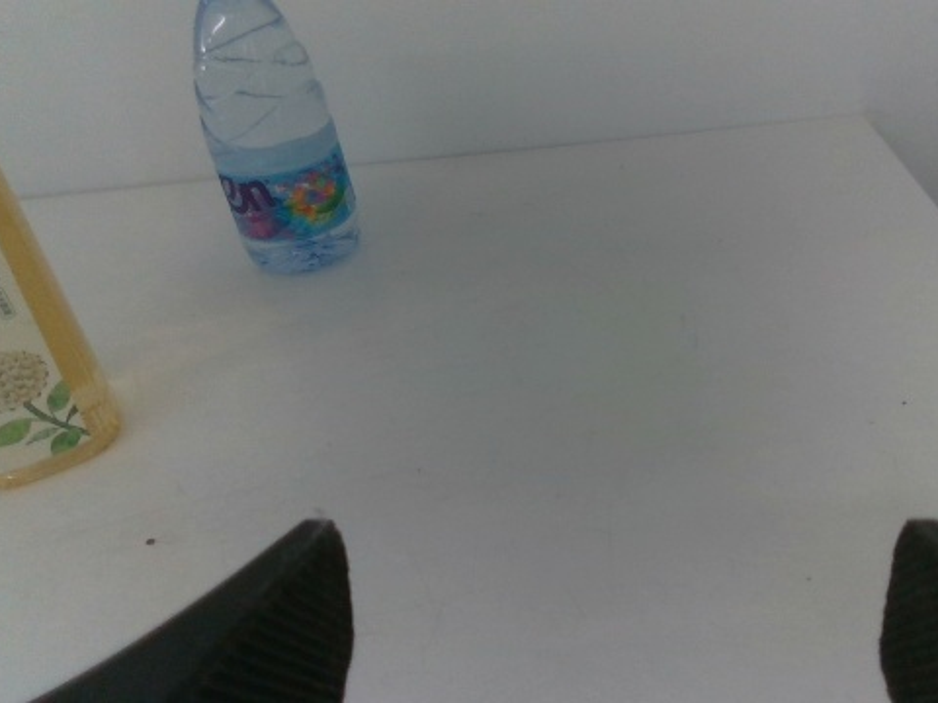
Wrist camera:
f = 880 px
gripper pushed 50 cm where it points... still short of the blue-capped bottle at (268, 125)?
Answer:
no
How far should you strafe to line up with the yellowish tea bottle at (30, 403)?
Answer:
22.1 cm to the left
Sideways adjustment for the blue-capped bottle at (268, 125)?
Answer:
16.0 cm to the left
Quick check: fingertips to the yellowish tea bottle at (30, 403), along the approach axis, how far?
Answer:
22.2 cm
Vertically, in the gripper's view, how far is the blue-capped bottle at (268, 125) from the jaws' center line?
Answer:
2.7 cm up
